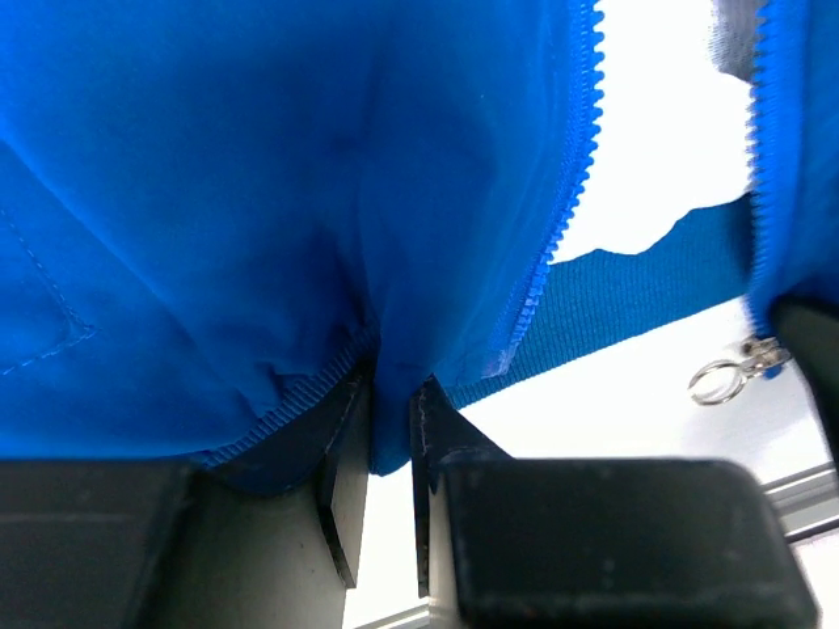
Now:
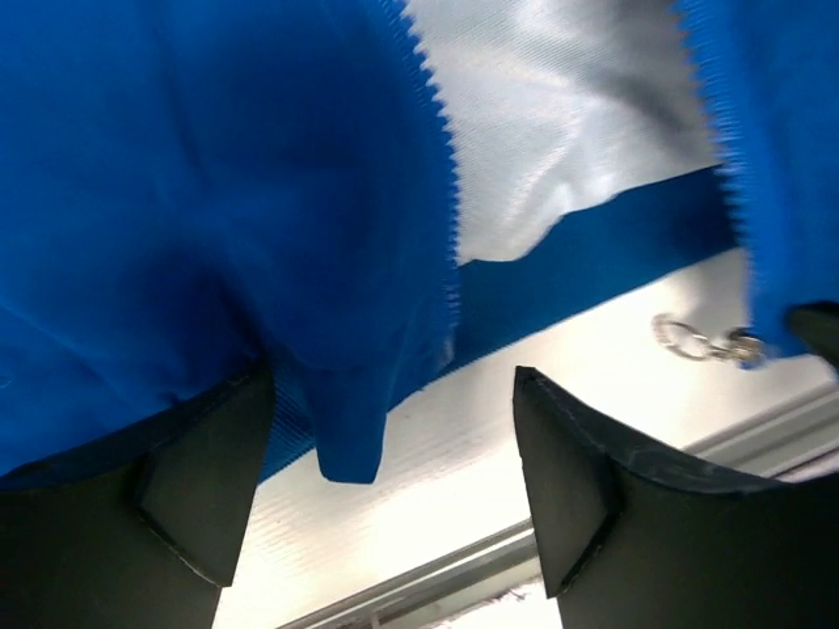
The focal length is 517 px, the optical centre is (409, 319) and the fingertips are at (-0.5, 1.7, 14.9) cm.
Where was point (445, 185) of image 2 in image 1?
[573, 182]
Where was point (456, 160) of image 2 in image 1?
[594, 158]
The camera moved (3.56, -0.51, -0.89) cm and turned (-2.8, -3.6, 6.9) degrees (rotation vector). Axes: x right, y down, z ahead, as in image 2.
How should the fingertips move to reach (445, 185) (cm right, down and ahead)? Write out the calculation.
Match in image 1: (573, 182)
Lens distortion: small
Corrected for the turn = (573, 182) rotated by (2.8, 3.6, -6.9) degrees = (592, 130)
Shift in x = 592 - 445 = 147 px
Pixels from centre = 592 - 409 = 183 px
Depth = (focal length × move right - pixels from centre × move ahead) / shift = (517 × 3.56 - 183 × (-0.89)) / 147 = (1840.52 - (-162.87)) / 147 = 2003.39 / 147 = 13.6 cm
Right of the camera = (x - centre x) × depth / focal length = (445 - 409) × 13.6 / 517 = 0.9 cm
Down from the camera = (y - centre y) × depth / focal length = (185 - 319) × 13.6 / 517 = -3.5 cm
Offset = (right, down, depth) - fingertips = (0.9, -3.5, 13.6) - (-0.5, 1.7, 14.9) = (1.4, -5.2, -1.3) cm
Between the fingers? no
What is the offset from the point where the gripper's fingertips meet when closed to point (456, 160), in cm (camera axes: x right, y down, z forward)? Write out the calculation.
Match in image 1: (594, 158)
Lens distortion: small
Corrected for the turn = (594, 158) rotated by (2.8, 3.6, -6.9) degrees = (612, 101)
Shift in x = 612 - 456 = 156 px
Pixels from centre = 612 - 409 = 203 px
Depth = (focal length × move right - pixels from centre × move ahead) / shift = (517 × 3.56 - 203 × (-0.89)) / 156 = (1840.52 - (-180.67)) / 156 = 2021.19 / 156 = 13.0 cm
Right of the camera = (x - centre x) × depth / focal length = (456 - 409) × 13.0 / 517 = 1.2 cm
Down from the camera = (y - centre y) × depth / focal length = (160 - 319) × 13.0 / 517 = -4.0 cm
Offset = (right, down, depth) - fingertips = (1.2, -4.0, 13.0) - (-0.5, 1.7, 14.9) = (1.7, -5.7, -1.9) cm
Between the fingers? no
